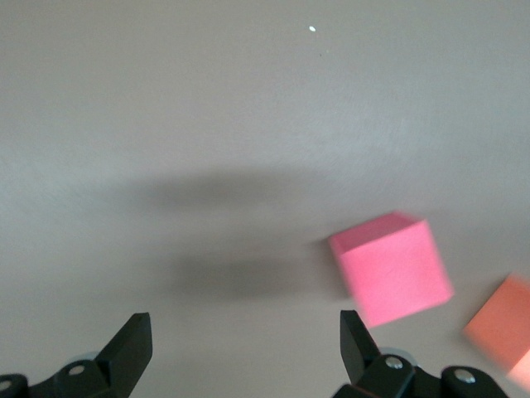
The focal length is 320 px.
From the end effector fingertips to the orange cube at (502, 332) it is 21.5cm.
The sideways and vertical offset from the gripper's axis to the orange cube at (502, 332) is 19.5cm right and 5.2cm down.
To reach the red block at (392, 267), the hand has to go right.
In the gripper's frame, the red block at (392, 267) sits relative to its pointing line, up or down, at 0.6cm up.
